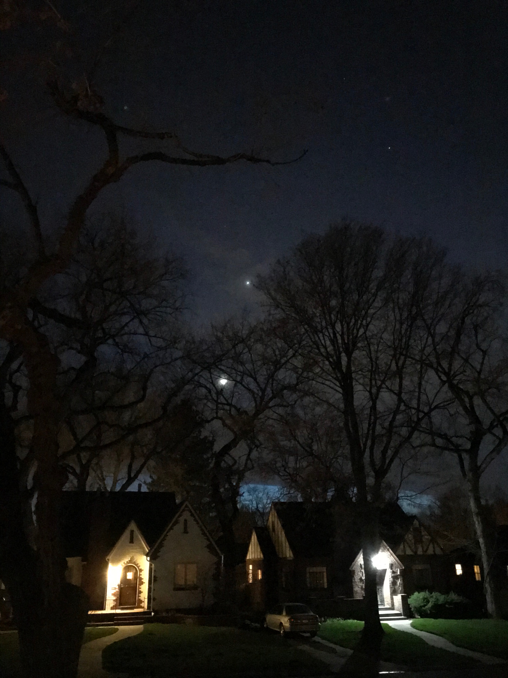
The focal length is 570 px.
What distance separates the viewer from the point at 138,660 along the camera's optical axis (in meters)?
16.5

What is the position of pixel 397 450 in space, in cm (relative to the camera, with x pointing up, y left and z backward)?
(-400, -514, -2041)

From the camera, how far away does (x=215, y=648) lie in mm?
18844

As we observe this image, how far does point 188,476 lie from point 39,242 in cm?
3141

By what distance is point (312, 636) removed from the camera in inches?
907

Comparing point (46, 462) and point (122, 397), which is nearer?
point (46, 462)

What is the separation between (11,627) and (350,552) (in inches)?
779

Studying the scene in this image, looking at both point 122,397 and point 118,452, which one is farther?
point 118,452

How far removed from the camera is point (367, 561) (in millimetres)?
20188

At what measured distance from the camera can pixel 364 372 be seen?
21031 millimetres

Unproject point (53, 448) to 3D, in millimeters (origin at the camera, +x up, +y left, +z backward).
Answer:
(-1853, 3397, -9648)

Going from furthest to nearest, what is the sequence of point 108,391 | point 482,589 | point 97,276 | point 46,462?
1. point 482,589
2. point 108,391
3. point 97,276
4. point 46,462

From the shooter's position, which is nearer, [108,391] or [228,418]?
[108,391]

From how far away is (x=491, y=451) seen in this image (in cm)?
2950

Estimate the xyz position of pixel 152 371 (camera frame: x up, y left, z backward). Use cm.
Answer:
(-119, 366, -2056)

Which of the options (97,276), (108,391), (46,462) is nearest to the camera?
(46,462)

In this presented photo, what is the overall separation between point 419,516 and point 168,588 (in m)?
22.7

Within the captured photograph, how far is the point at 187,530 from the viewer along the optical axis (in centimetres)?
3312

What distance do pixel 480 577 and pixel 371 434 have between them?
24256 millimetres

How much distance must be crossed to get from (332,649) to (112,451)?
15.3m

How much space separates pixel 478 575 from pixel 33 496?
32921 mm

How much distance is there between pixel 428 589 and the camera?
35.7 m

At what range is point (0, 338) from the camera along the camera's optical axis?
29.9 ft
